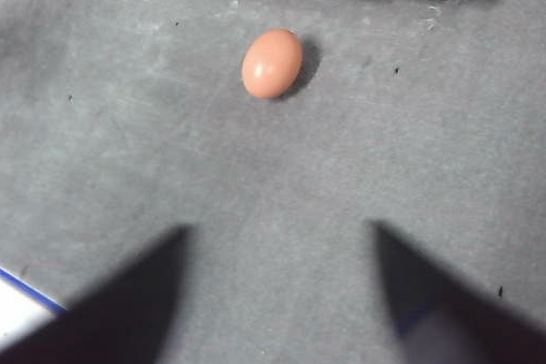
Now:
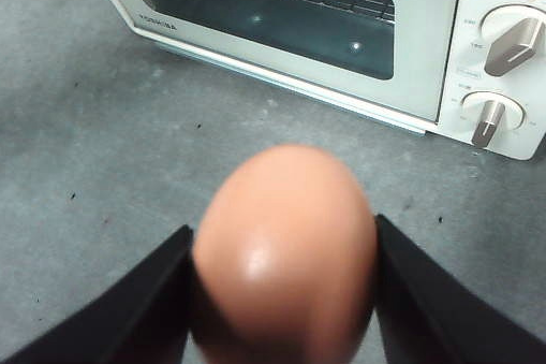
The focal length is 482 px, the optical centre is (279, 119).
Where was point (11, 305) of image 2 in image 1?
[21, 190]
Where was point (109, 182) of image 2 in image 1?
[100, 81]
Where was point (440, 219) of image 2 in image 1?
[396, 70]
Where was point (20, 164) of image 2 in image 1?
[25, 78]
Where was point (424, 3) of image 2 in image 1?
out of view
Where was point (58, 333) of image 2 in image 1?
on the gripper
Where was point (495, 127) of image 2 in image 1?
out of view
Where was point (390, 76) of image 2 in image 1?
out of view
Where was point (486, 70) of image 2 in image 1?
out of view
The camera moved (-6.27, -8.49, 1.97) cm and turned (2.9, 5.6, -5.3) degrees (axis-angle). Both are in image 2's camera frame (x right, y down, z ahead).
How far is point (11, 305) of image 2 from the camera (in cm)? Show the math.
Same point in image 1: (21, 190)
Lens distortion: small
Without the rotation = (21, 190) rotated by (-2.9, -5.6, 5.3) degrees = (-53, 192)
Parallax in y = 192 − 305 = -113 px
Pixels from centre = 192 − 119 = 73 px
Depth = (focal length × move down − pixels from centre × move ahead) ÷ parallax = (482 × (-8.49) − 73 × 1.97) ÷ (-113) = (-4092.18 − 143.81) ÷ (-113) = -4235.99 ÷ (-113) = 37.5 cm
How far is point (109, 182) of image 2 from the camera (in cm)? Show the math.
Same point in image 1: (100, 81)
Lens distortion: small
Without the rotation = (100, 81) rotated by (-2.9, -5.6, 5.3) degrees = (48, 85)
Parallax in y = 85 − 182 = -97 px
Pixels from centre = 85 − 119 = -34 px
Depth = (focal length × move down − pixels from centre × move ahead) ÷ parallax = (482 × (-8.49) − (-34) × 1.97) ÷ (-97) = (-4092.18 − (-66.98)) ÷ (-97) = -4025.2 ÷ (-97) = 41.5 cm
